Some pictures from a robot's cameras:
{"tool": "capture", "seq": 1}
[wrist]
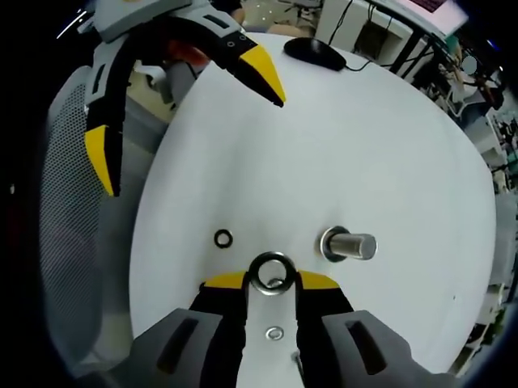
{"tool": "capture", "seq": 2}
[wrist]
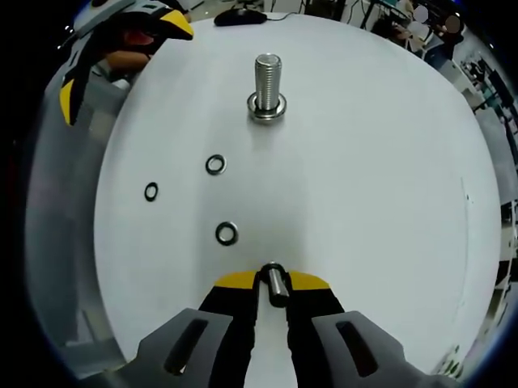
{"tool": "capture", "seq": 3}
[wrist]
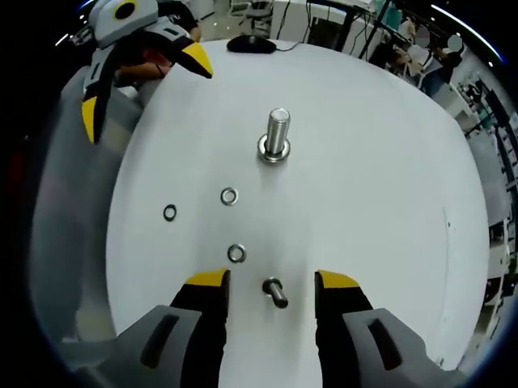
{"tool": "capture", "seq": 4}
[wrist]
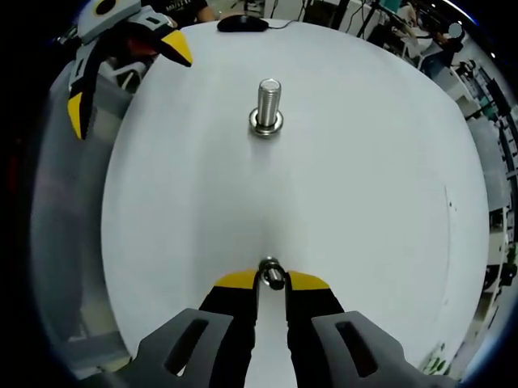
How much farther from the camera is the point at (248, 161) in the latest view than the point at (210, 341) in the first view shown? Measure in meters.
0.131

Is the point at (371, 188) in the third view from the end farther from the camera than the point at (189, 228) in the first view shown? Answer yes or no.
no

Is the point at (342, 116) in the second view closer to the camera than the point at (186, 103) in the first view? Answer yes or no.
yes

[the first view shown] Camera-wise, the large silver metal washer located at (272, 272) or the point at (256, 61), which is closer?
point at (256, 61)

